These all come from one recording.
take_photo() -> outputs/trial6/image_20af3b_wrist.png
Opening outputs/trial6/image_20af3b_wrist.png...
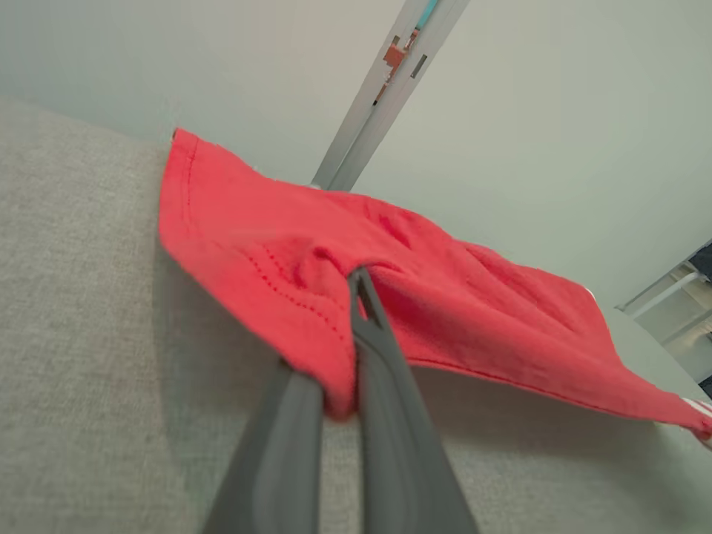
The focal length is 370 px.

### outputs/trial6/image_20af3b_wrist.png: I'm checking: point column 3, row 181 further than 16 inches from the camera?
Nope.

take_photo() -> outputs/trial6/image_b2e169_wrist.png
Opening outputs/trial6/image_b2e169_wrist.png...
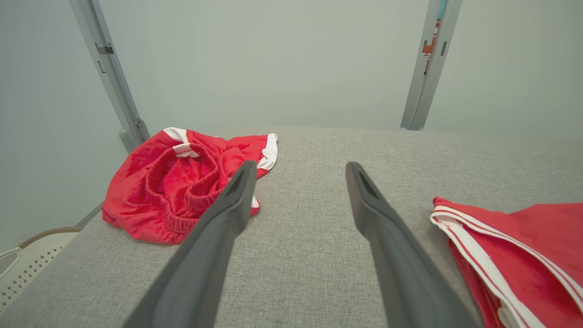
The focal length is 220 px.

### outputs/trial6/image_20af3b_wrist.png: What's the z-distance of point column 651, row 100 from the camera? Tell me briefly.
Close to 26.2 inches.

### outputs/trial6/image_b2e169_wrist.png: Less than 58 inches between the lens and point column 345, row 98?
Yep.

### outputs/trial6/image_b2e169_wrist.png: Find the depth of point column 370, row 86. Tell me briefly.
26.8 inches, roughly.

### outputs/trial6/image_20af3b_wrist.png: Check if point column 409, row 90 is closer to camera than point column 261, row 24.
Nope.

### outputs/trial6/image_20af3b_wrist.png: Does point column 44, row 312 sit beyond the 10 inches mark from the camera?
Nope.

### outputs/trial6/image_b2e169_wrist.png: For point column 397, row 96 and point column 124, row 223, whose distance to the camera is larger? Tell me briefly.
Point column 397, row 96 is further away.

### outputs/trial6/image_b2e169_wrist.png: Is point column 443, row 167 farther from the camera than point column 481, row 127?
Nope.

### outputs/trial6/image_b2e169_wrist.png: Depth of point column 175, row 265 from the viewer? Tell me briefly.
Approximately 2.3 inches.

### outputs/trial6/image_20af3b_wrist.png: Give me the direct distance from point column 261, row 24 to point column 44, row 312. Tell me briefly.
roughly 18.7 inches

